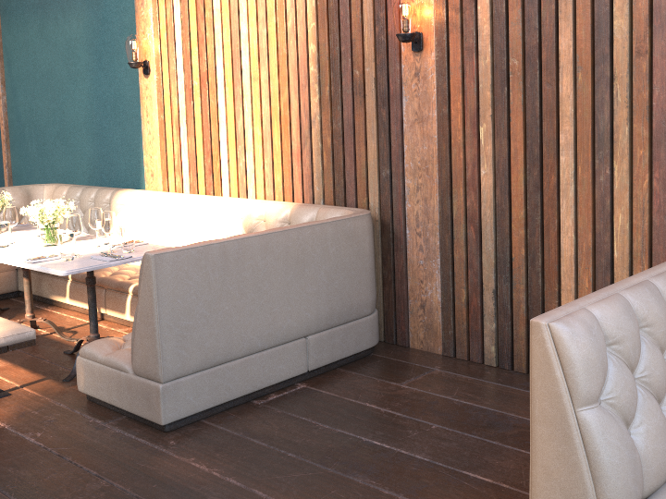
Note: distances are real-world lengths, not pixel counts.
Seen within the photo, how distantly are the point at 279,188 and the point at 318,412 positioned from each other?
1999 millimetres

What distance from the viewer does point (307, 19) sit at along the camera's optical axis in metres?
5.25

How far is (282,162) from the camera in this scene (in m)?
5.61

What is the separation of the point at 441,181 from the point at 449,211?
0.58 ft

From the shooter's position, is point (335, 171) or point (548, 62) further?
point (335, 171)

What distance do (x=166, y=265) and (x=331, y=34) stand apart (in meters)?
2.08

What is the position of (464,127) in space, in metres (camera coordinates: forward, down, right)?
(4.56, -0.69, 0.74)

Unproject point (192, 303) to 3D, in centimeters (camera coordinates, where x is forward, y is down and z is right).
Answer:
(392, 25, -66)

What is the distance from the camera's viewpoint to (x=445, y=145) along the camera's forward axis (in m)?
4.64

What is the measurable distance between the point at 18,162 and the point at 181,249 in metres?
5.28

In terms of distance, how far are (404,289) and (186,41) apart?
2635 mm

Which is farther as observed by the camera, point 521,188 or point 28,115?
point 28,115

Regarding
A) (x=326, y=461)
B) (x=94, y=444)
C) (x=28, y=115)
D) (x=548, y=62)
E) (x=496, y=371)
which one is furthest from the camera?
(x=28, y=115)

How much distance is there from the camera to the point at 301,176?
5485 mm

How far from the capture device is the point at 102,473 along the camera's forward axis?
3.52m

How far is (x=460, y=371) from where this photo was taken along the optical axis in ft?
15.1

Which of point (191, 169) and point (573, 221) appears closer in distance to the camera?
point (573, 221)

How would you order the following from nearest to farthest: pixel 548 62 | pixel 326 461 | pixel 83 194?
pixel 326 461 < pixel 548 62 < pixel 83 194

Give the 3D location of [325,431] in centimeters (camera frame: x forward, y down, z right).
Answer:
(387, 84, -4)

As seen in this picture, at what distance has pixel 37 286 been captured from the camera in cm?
661

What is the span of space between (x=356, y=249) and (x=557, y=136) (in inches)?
51.5

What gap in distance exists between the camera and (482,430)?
381cm

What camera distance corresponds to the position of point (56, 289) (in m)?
6.39
